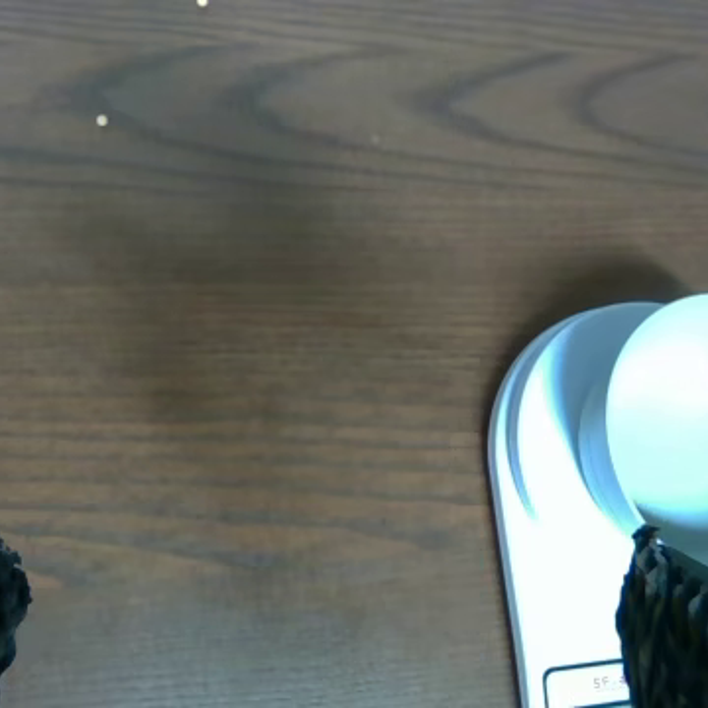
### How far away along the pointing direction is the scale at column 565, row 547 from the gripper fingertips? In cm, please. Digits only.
14.4

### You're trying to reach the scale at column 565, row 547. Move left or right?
right

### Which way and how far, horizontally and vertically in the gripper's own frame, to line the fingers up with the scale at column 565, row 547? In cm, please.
right 10.5, then down 12.8

